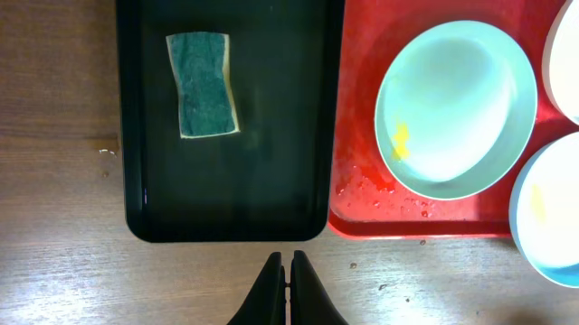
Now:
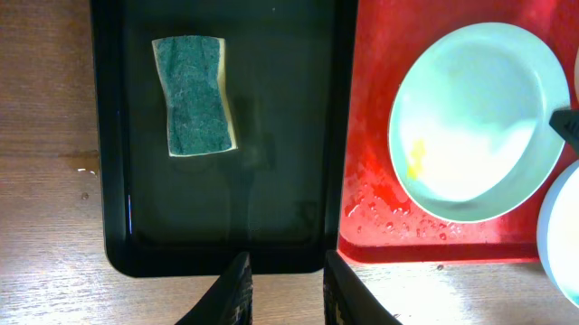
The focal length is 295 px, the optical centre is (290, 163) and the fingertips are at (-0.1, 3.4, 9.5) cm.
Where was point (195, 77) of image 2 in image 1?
[204, 68]
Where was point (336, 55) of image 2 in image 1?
[326, 50]
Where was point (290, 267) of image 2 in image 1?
[286, 237]
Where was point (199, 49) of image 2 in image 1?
[207, 43]
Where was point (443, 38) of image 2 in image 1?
[423, 34]
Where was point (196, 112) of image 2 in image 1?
[204, 98]
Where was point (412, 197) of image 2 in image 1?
[396, 177]
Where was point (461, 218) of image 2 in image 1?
[442, 196]
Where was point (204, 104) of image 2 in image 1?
[211, 91]
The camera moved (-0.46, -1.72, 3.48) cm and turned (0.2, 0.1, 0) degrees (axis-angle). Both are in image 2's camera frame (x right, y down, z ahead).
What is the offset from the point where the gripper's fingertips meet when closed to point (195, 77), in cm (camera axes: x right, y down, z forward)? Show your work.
In image 1: (204, 68)
Lens distortion: small
With the camera's turn undone = (204, 68) rotated by (-0.2, -0.1, 0) degrees = (204, 69)
Disparity in x = 204 − 195 = 9 px, too small to triangulate
Depth ≈ 22.4 cm
Right of the camera = (x − centre x) × depth / focal length = (195 − 290) × 22.4 / 295 = -7.2 cm
Down from the camera = (y − centre y) × depth / focal length = (77 − 163) × 22.4 / 295 = -6.5 cm
Offset = (right, down, depth) − fingertips = (-7.2, -6.5, 22.4) − (-0.1, 3.4, 9.5) = (-7.1, -9.9, 12.9) cm
Between the fingers? no
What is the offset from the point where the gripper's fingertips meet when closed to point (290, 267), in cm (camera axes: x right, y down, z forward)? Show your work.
In image 1: (286, 237)
Lens distortion: small
With the camera's turn undone = (286, 237) rotated by (-0.2, -0.1, 0) degrees = (285, 238)
Disparity in y = 238 − 267 = -29 px
Pixels from centre = 238 − 163 = 75 px
Depth = (focal length × move down − pixels from centre × move ahead) / disparity = (295 × (-1.72) − 75 × 3.48) / (-29) = (-507.4 − 261) / (-29) = -768.4 / (-29) = 26.5 cm
Right of the camera ≈ 0.1 cm
Down from the camera ≈ 9.5 cm
Offset = (right, down, depth) − fingertips = (0.1, 9.5, 26.5) − (-0.1, 3.4, 9.5) = (0.2, 6.1, 17.0) cm
Between the fingers? no
